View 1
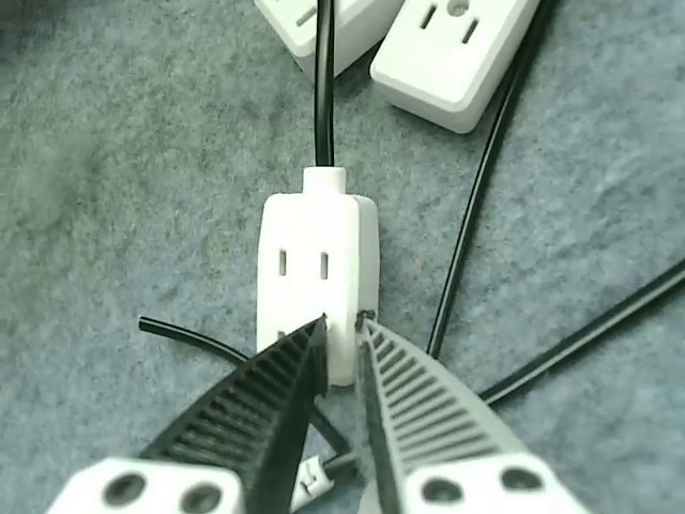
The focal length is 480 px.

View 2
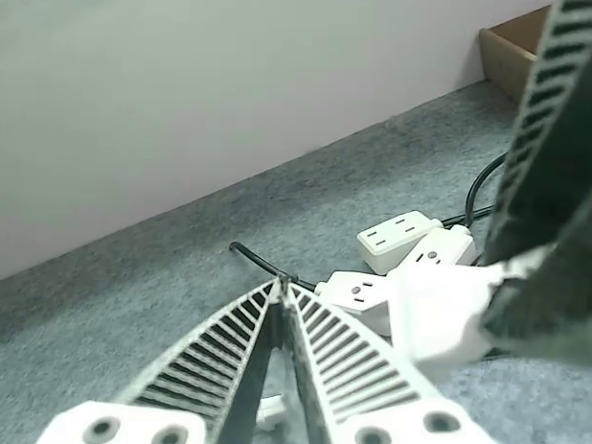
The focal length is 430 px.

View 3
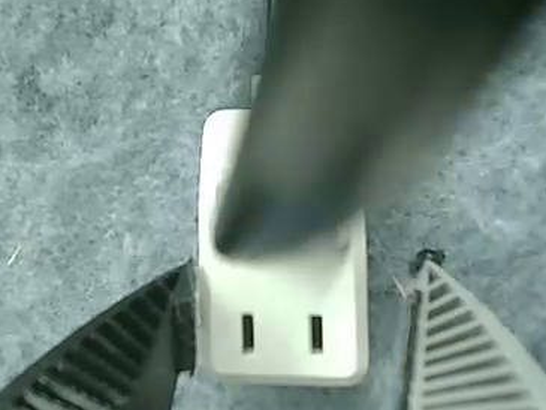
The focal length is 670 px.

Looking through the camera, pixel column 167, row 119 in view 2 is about 43 centimeters away.
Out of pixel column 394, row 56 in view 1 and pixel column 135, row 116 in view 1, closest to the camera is pixel column 394, row 56 in view 1.
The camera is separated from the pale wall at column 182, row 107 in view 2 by 43 centimeters.
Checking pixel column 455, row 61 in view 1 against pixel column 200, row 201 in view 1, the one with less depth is pixel column 455, row 61 in view 1.
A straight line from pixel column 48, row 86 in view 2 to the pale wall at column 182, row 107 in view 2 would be 12 centimeters long.
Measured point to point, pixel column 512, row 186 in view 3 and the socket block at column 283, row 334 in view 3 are 5 centimeters apart.
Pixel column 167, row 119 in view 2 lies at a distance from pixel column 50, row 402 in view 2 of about 26 centimeters.
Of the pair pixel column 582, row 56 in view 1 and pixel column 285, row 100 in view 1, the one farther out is pixel column 285, row 100 in view 1.
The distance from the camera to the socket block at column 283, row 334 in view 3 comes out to 12 centimeters.
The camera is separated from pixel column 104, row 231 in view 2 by 49 centimeters.
